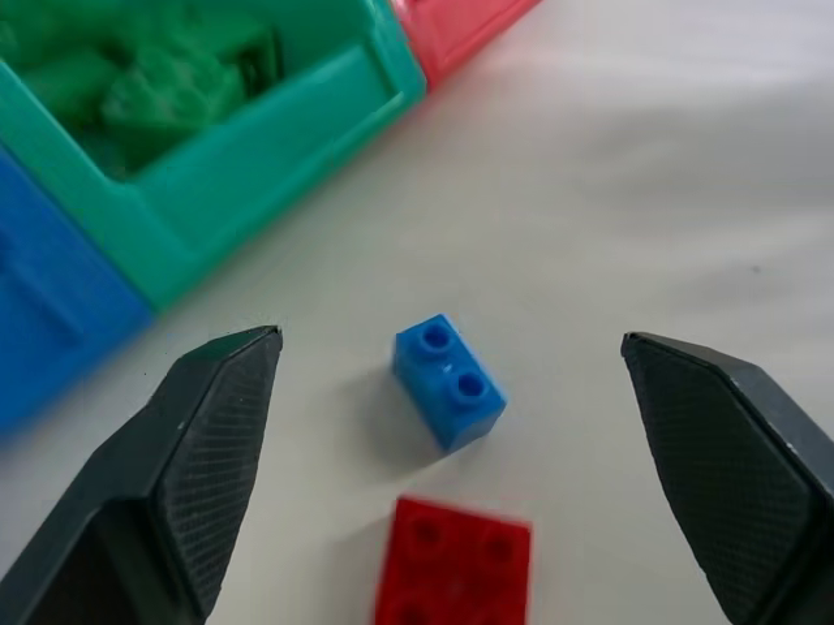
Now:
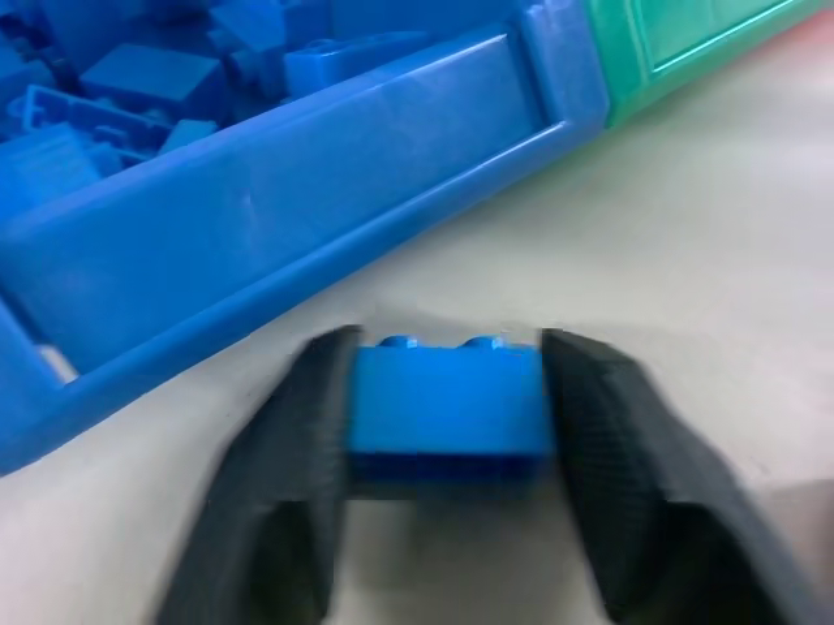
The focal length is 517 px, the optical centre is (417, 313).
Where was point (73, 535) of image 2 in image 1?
out of view
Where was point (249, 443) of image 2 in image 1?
on the gripper
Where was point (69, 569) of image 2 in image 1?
out of view
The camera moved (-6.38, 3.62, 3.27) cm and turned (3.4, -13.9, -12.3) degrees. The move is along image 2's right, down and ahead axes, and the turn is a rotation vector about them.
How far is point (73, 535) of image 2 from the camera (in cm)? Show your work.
Match in image 1: out of view, so can't triangulate
Estimated depth ≈ 9.2 cm
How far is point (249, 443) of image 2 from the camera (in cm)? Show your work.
Match in image 1: it moves with the camera, so can't triangulate
Estimated depth ≈ 7.3 cm
